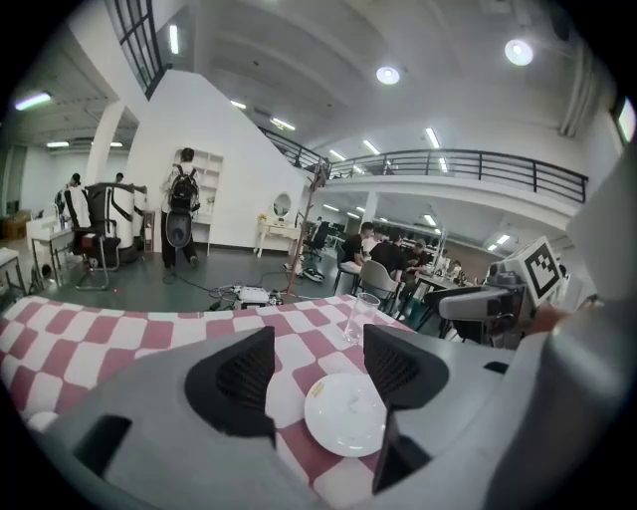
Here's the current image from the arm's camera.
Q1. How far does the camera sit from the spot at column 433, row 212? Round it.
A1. 4.0 m

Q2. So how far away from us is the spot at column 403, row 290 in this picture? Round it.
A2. 2.5 m

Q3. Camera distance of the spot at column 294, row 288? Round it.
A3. 2.2 m

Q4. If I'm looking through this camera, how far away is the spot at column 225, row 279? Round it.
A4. 1.9 m

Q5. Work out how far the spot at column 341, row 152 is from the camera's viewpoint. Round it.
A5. 7.4 m

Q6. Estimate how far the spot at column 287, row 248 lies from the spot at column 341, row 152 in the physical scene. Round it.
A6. 6.8 m

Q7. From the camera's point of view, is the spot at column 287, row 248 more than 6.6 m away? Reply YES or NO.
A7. NO

